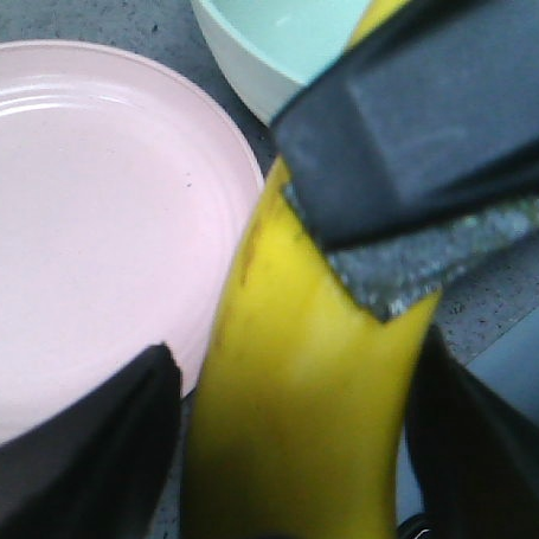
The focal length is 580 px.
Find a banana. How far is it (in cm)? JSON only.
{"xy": [290, 449], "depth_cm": 9.6}
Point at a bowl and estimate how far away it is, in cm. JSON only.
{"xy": [288, 46], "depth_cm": 31.9}
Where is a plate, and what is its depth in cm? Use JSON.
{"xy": [94, 186], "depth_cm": 27.6}
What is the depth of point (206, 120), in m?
0.286
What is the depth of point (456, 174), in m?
0.081
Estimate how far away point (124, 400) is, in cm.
9.5
